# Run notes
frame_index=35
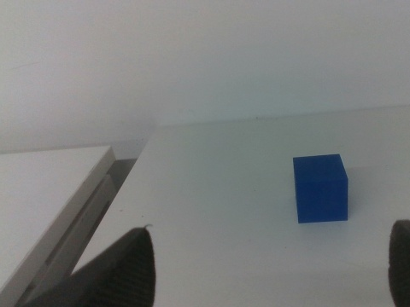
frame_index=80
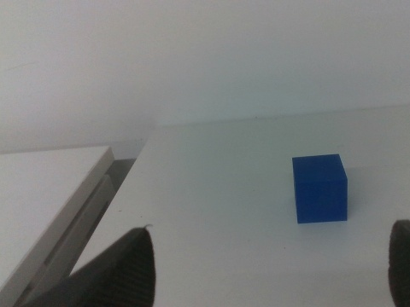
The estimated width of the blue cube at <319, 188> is 5.0 centimetres.
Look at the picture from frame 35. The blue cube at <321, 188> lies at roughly 37.3 centimetres from the camera.
